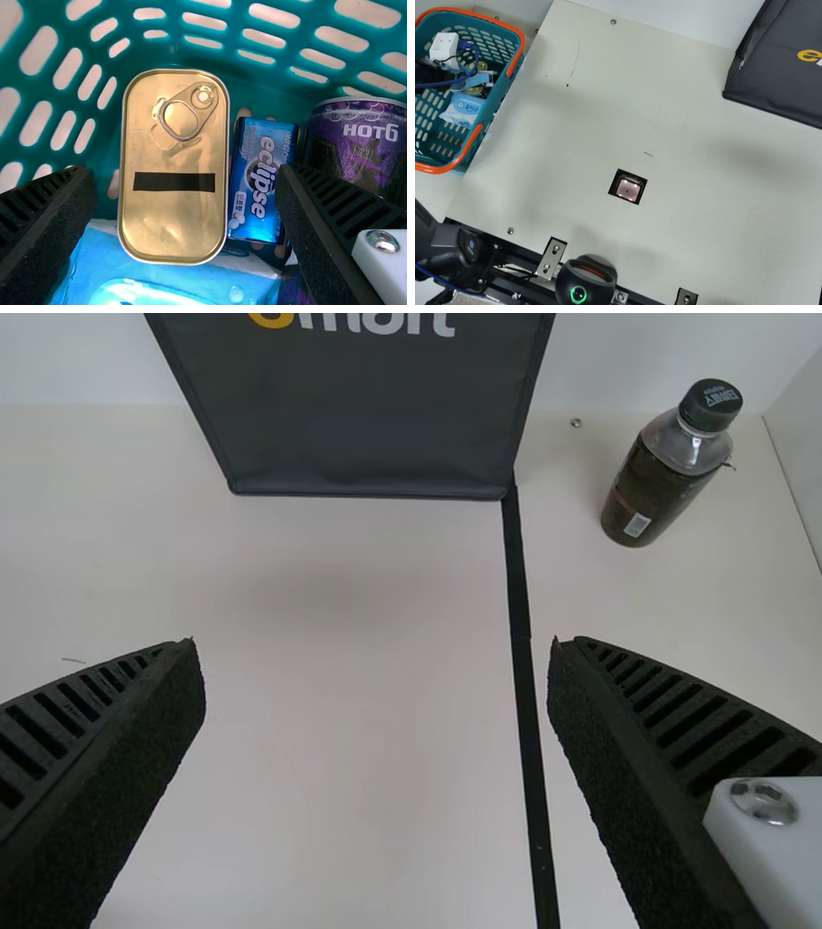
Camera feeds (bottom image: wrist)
the bottle at [662, 475] depth from viewpoint	41.7 centimetres.
the bottle at [662, 475] grasp width	7.2 centimetres.
the bottle at [662, 475] major axis length	16.7 centimetres.
